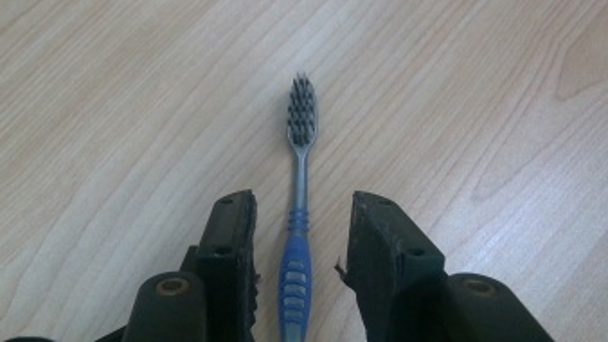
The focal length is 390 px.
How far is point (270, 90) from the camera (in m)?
0.17
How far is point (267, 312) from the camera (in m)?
0.16
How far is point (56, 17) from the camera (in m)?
0.19
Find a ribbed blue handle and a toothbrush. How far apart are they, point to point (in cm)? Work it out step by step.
Ribbed blue handle: at (295, 258), depth ≈ 15.4 cm
Toothbrush: at (301, 114), depth ≈ 16.7 cm
Offset across the image ≈ 6.0 cm
Depth offset = 16.7 - 15.4 = 1.3 cm
Total distance = sqrt(offset across the image^2 + depth offset^2) = sqrt(6.0^2 + 1.3^2) = 6.1 cm
